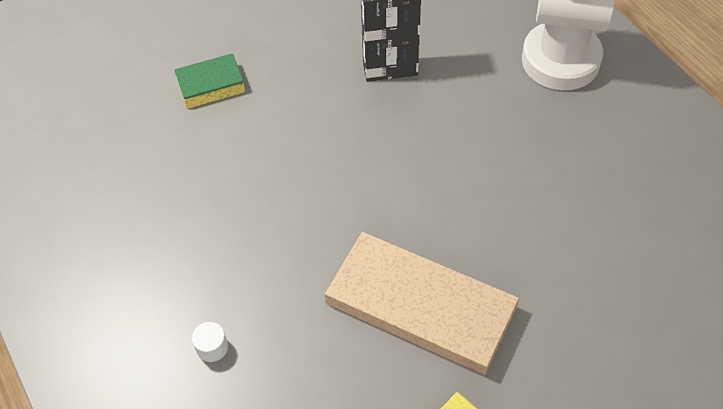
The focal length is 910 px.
**Question:** How far does the camera sit from the point at [623, 8] in feet?
**Answer:** 9.0

**Question:** distance from camera to the point at [661, 39] in feet?
**Answer:** 8.8

**Question:** Camera-to-cylinder seen at [210, 342] range in feet?
**Answer:** 3.8

**Question:** Tell me how far into the scene the box seen at [422, 302] sits, measured from the camera. Report lengths in feet.
**Answer:** 3.9

**Question:** distance from camera to the point at [108, 202] in feet?
**Answer:** 4.3

**Question:** Which object lies further away from the lens, the point at [393, 255] or the point at [612, 27]?
**Answer:** point at [612, 27]

**Question:** How far apart are the cylinder seen at [210, 342] and the box seen at [422, 302] in real space, point to point in feet?
**Answer:** 0.9

